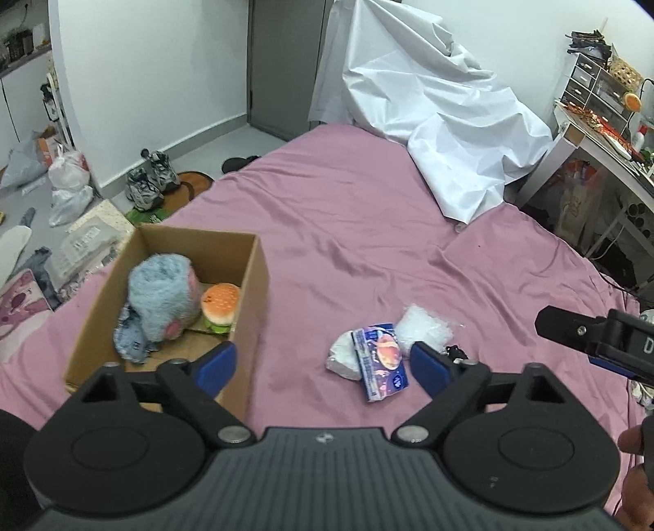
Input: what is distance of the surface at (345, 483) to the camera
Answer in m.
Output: about 0.046 metres
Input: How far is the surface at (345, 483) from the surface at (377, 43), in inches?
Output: about 32.5 inches
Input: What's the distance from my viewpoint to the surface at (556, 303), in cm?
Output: about 38.7 centimetres
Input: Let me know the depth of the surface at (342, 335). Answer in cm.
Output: about 31.5 centimetres
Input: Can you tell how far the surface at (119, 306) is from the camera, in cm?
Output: about 26.9 centimetres
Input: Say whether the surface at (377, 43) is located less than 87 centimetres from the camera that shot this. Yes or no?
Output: yes
